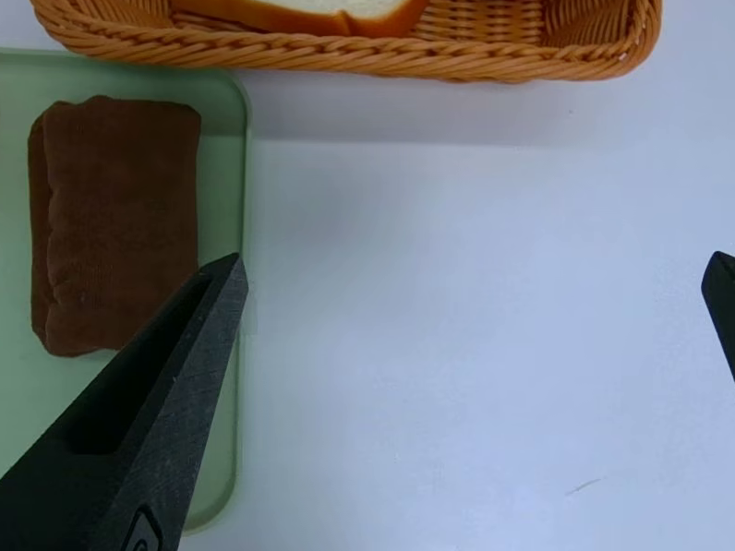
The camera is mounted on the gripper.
Q: Estimate the distance between the camera and the surface at [203, 310]. Measure in meters. Tell me briefly.
A: Estimated at 0.101 m.
Q: Which object, the surface at [199, 377] or the surface at [267, 509], has more distance to the camera? Tell me briefly.
A: The surface at [267, 509] is the more distant one.
Q: How far apart, point to point, are the surface at [69, 131] and the surface at [203, 310], in meters? Tell me briefly.
A: Approximately 0.249 m.
Q: Guess how far the surface at [261, 252] is from the lens. Measure in meters. Tell me briefly.
A: I'd estimate 0.360 m.
Q: Need depth of the surface at [83, 488] from the camera. Measure in meters. Tell me briefly.
A: About 0.069 m from the camera.
Q: Camera-wise, the surface at [138, 457] or the surface at [69, 131], which is closer? Tell me briefly.
A: The nearer one is the surface at [138, 457].
